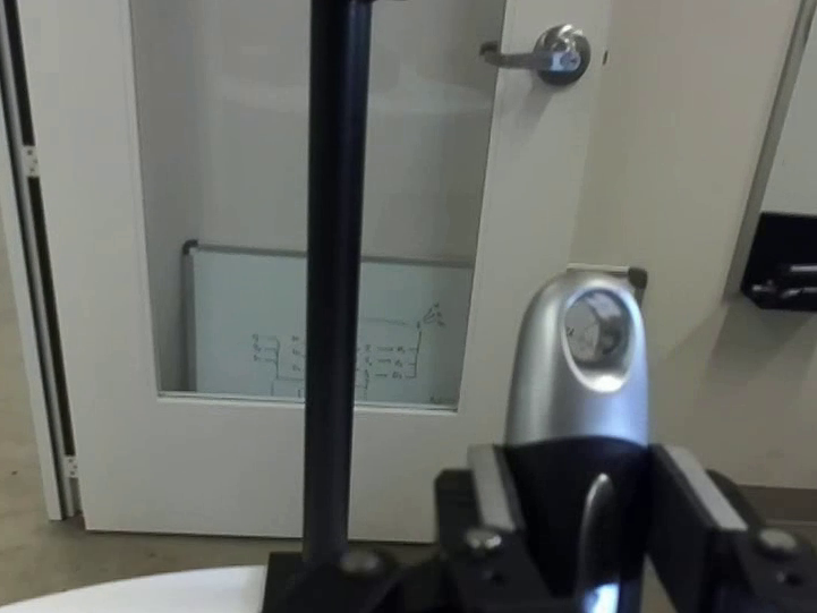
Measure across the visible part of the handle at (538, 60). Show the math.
Actual size ≈ 14.3 cm
Edge pixels: (504, 69), (590, 48)
Size in the image = √((590 − 504)² + (69 − 48)²) = 89 px
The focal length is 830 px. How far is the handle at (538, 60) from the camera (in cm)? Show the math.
Distance from the camera = focal length × actual size / size in the image = 830 × 14.3 / 89 = 133.4 cm
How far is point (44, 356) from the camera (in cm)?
169.1
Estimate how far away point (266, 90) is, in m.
1.54
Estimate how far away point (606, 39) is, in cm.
137.9
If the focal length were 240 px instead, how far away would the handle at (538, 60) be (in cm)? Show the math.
Distance from the camera = focal length × actual size / size in the image = 240 × 14.3 / 89 = 38.6 cm
